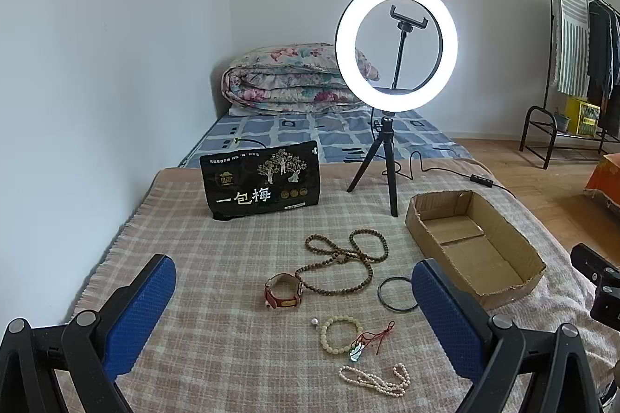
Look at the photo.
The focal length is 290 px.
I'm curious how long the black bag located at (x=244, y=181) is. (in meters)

0.236 m

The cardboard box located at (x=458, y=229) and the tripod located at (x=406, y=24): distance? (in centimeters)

40.6 cm

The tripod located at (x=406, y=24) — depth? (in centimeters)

43.1 cm

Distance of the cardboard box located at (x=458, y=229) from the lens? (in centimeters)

49.7 cm

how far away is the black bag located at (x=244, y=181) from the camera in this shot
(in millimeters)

568 mm

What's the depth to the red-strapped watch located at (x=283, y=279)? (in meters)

0.429 m

